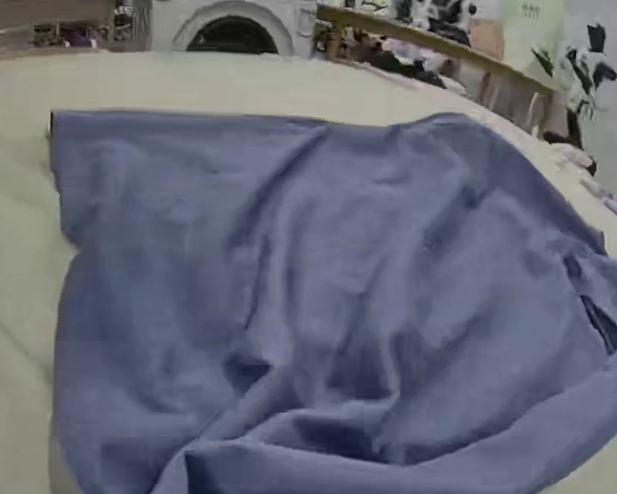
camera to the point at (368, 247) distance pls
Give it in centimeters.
~29.0 centimeters
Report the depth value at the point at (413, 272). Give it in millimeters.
~281 millimeters
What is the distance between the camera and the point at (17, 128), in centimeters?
~36.4 centimeters
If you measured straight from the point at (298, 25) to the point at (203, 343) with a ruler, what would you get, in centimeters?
~155.6 centimeters
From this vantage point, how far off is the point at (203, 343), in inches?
~7.6 inches
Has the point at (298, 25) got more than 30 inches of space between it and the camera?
Yep
